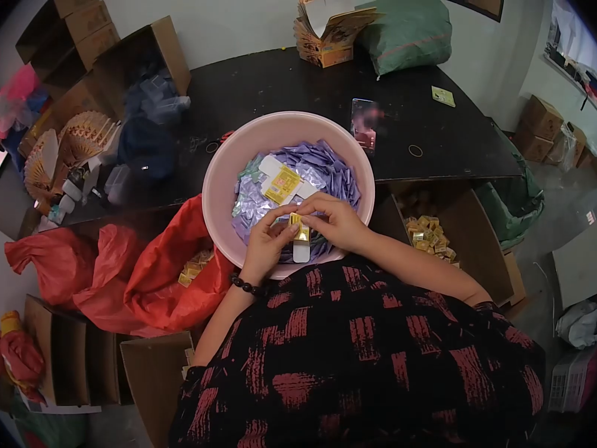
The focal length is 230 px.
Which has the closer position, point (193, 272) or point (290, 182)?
point (290, 182)

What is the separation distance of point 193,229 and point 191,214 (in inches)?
1.81

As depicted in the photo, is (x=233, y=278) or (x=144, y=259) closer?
(x=233, y=278)

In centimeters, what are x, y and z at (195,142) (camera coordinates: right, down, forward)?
(-36.6, -28.9, 72.3)

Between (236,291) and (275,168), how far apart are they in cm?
30.1

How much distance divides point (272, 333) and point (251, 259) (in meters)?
0.163

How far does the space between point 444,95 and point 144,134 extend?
1.176 meters

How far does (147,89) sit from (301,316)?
1.079m

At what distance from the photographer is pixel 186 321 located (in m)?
0.482

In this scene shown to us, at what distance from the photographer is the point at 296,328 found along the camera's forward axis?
238 mm

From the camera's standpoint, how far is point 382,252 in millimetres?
344

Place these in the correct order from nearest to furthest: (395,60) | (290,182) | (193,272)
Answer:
(290,182), (193,272), (395,60)

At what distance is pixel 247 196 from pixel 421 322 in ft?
1.478

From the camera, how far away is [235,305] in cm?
36.4

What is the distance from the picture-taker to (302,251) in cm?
45.0

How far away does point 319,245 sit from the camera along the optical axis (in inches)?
18.68

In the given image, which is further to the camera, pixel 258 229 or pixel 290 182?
pixel 290 182

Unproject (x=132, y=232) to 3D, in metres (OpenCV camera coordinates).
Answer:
(-0.532, 0.030, 0.597)

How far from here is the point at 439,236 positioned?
2.706 ft

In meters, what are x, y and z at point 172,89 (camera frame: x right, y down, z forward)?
(-0.559, -0.601, 0.786)

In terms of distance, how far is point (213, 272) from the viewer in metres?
0.571

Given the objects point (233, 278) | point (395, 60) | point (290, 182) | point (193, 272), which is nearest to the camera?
point (233, 278)

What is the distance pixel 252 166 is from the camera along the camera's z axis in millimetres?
556
